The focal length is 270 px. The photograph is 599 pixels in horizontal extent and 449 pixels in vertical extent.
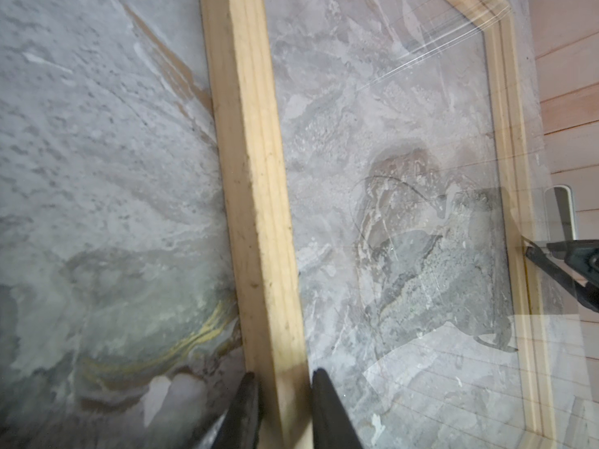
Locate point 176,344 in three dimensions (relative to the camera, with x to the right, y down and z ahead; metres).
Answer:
(-0.040, 0.036, 0.085)

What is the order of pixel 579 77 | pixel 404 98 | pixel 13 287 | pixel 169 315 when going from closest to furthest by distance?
pixel 13 287, pixel 169 315, pixel 404 98, pixel 579 77

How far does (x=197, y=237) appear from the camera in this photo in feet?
0.302

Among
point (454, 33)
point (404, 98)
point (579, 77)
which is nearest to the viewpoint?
point (404, 98)

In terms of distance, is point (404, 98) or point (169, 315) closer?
point (169, 315)

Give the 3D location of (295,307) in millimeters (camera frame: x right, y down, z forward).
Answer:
(-1, 26, 91)

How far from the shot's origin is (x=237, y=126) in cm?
8.9

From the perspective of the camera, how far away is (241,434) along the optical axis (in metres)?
0.066

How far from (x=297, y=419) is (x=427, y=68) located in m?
0.232

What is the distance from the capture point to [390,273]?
6.44 inches

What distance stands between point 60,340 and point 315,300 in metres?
0.089

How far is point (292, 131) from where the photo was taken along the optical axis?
124 mm

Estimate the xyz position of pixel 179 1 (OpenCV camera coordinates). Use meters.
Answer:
(-0.042, -0.073, 0.095)

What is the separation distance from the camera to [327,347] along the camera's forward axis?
0.127 m

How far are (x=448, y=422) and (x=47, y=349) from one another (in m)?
0.235

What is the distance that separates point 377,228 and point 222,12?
0.389 feet

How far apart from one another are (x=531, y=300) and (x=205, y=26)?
37.2 centimetres

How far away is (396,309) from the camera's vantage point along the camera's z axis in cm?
16.5

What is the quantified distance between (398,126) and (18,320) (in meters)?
0.195

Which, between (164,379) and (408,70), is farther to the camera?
(408,70)

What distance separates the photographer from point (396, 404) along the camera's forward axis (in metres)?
0.158

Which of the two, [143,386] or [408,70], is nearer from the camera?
[143,386]

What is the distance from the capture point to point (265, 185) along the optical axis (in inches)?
3.49
